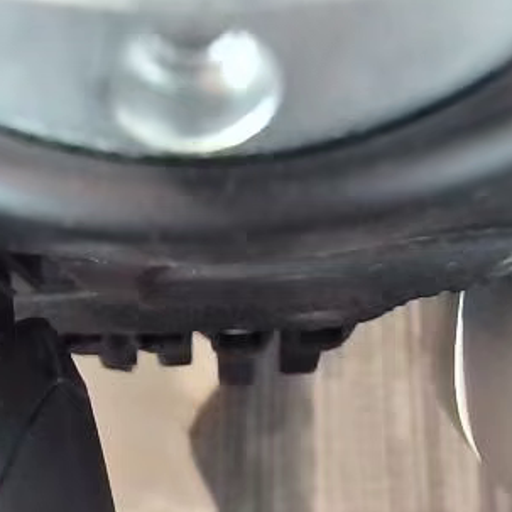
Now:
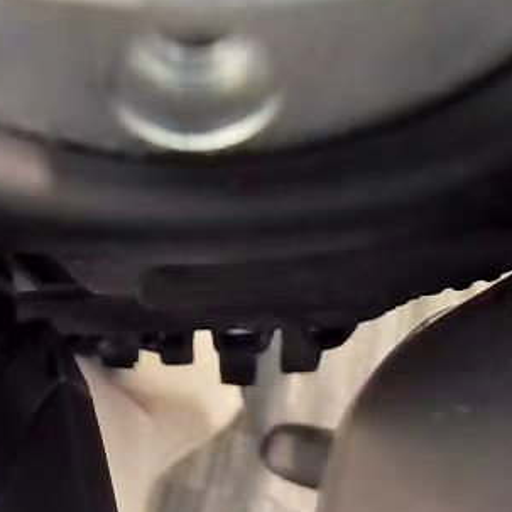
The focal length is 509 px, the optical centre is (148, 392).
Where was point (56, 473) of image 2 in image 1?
on the gripper
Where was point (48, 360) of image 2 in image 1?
on the gripper
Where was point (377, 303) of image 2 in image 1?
on the gripper
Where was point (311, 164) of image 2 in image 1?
on the gripper
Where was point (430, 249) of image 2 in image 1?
on the gripper
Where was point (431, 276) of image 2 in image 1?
on the gripper
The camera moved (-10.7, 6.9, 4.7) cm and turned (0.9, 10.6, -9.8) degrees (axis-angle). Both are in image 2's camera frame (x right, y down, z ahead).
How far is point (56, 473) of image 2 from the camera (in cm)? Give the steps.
Same point in image 1: it moves with the camera, so can't triangulate
Estimated depth ≈ 6.3 cm
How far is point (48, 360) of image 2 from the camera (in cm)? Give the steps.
Same point in image 1: it moves with the camera, so can't triangulate
Estimated depth ≈ 6.5 cm
